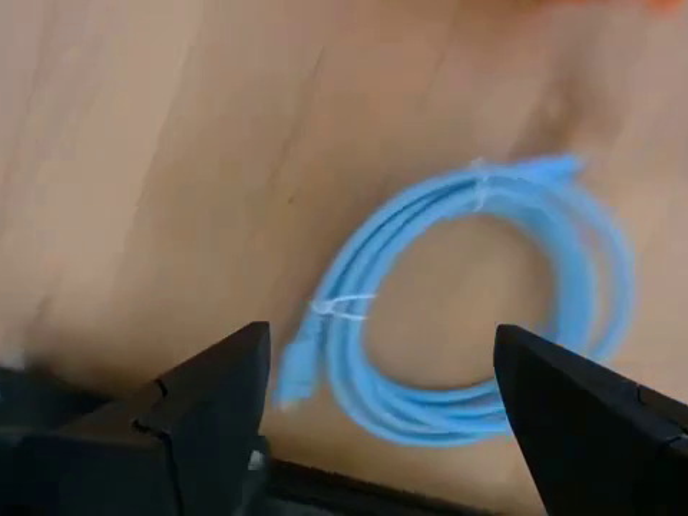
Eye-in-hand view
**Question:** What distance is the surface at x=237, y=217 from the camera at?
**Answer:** I'd say 19.9 cm.

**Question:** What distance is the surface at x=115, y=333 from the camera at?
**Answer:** I'd say 20.2 cm.

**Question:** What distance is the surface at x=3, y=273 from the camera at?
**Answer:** I'd say 18.7 cm.

